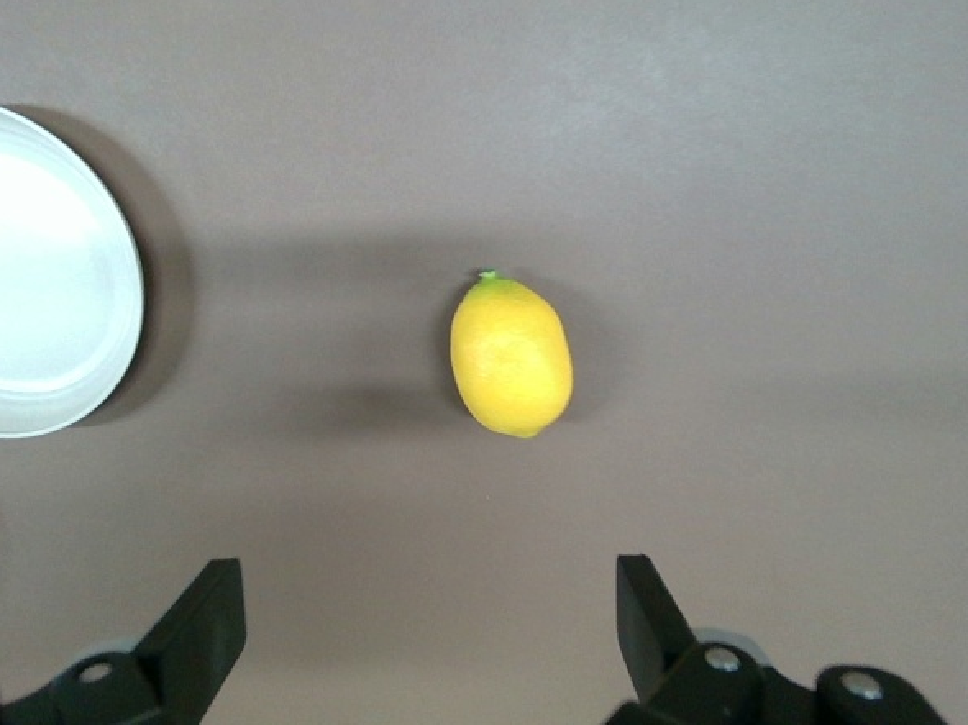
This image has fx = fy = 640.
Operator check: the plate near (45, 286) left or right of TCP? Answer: left
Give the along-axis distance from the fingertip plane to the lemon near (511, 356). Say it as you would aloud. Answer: one hundred fifty-seven millimetres
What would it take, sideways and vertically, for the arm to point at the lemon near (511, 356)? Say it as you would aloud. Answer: thirty-one millimetres to the right, thirty-one millimetres up
